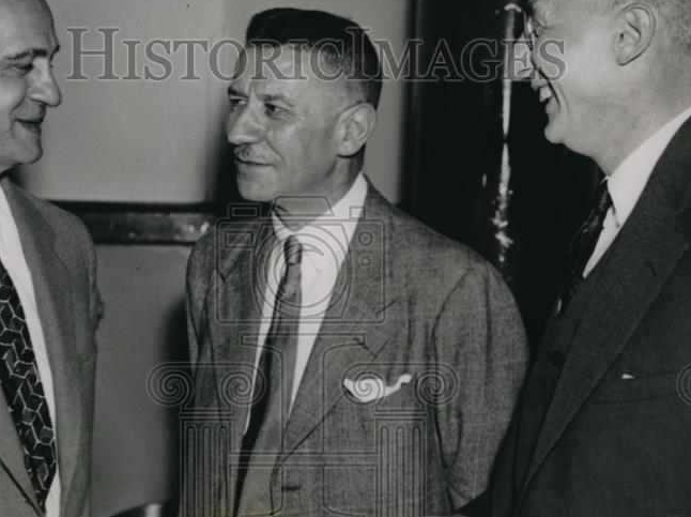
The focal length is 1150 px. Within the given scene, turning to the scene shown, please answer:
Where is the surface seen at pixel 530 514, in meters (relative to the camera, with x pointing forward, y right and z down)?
(1.78, 0.28, 0.39)

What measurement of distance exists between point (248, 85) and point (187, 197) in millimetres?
207

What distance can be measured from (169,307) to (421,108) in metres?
0.52

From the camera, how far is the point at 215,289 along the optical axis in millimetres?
1848

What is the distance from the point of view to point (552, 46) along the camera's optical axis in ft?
5.98

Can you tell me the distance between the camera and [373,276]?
1829 millimetres

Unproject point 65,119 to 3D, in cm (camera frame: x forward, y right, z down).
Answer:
(184, -45, -23)

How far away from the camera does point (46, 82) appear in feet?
6.00

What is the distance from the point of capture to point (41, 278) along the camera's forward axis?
6.01ft

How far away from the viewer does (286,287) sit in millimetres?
1839

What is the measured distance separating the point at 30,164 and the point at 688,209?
1033 mm

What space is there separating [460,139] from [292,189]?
0.28 meters

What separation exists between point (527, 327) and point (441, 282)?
6.0 inches

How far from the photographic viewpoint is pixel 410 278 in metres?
1.83

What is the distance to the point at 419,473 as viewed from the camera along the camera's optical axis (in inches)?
72.0

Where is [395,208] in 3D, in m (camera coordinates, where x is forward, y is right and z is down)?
(1.84, 0.08, -0.08)

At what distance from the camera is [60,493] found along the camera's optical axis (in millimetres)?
1814

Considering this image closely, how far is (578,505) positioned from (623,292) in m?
0.33
